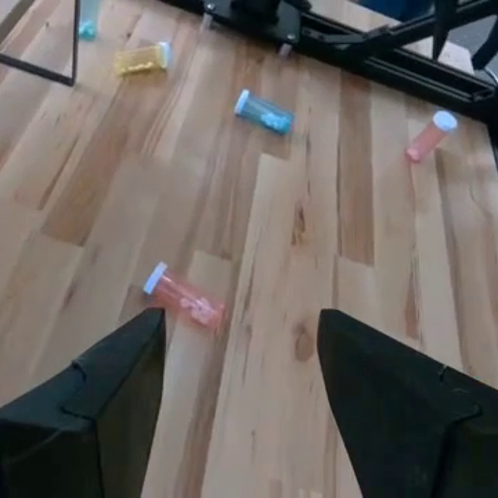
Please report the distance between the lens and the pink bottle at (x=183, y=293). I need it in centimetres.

36.0cm

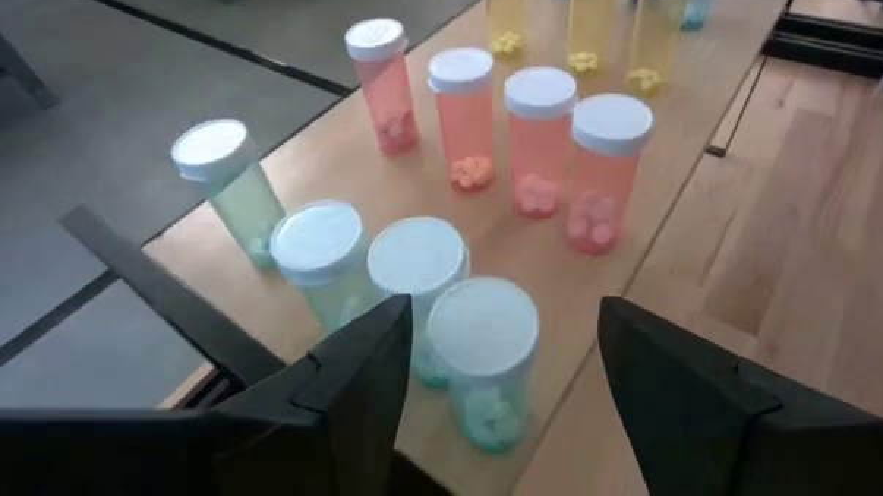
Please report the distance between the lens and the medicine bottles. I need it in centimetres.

18.6cm

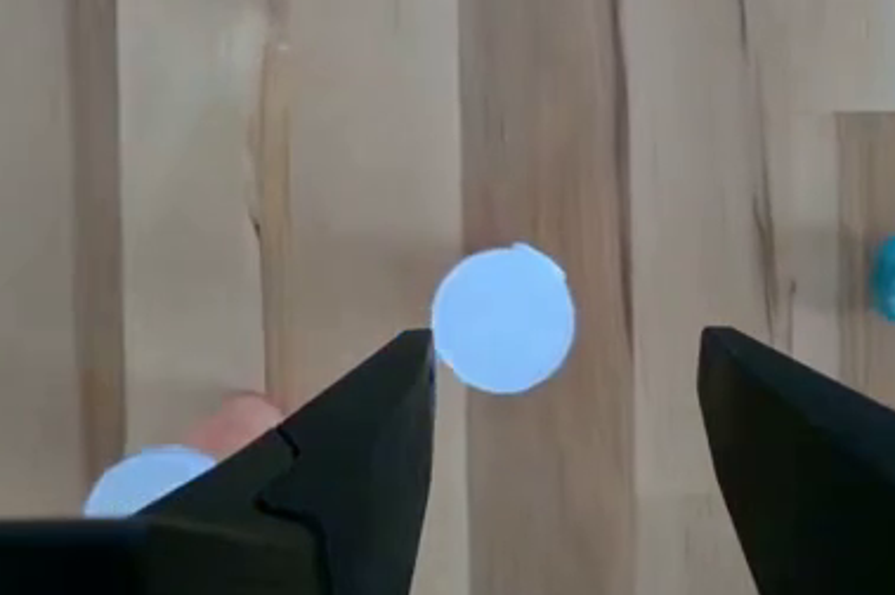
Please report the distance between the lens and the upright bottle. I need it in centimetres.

13.5cm

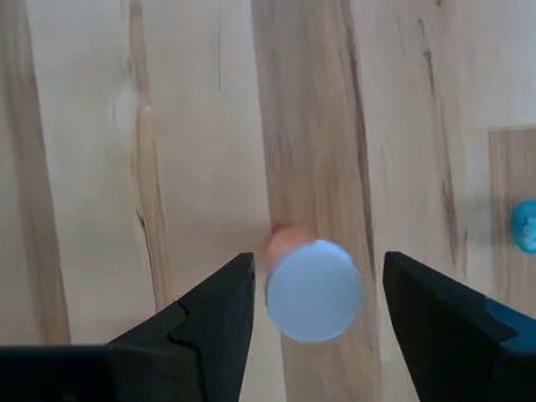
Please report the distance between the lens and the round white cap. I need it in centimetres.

10.0cm

